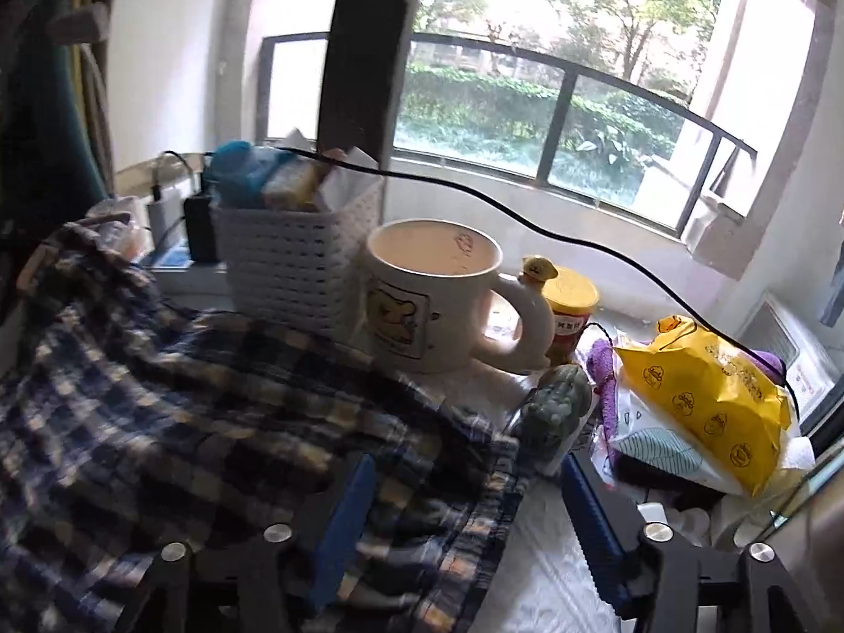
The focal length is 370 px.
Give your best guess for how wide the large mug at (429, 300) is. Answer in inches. 4.6in
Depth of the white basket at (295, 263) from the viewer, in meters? 0.207m
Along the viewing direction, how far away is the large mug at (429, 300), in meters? 0.229m
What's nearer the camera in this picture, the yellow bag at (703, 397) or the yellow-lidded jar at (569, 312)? the yellow bag
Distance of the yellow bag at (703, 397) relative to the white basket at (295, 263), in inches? 10.6in
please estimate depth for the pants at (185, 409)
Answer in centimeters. 17.8cm
